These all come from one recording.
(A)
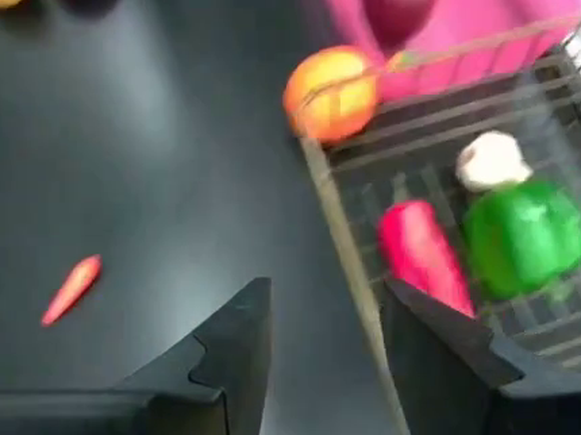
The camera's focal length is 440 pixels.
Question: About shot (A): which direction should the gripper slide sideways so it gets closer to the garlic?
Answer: right

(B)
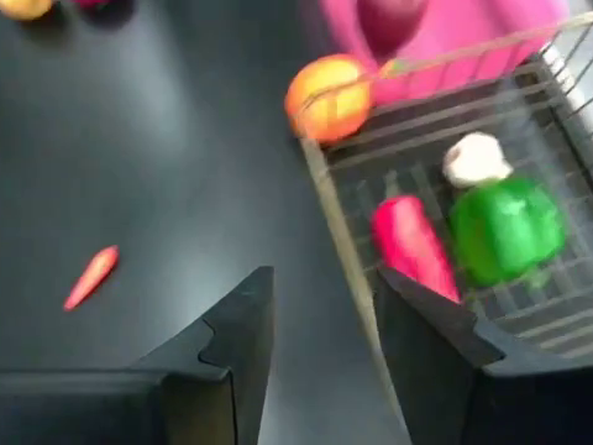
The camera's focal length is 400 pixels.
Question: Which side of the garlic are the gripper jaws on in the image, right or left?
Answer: left

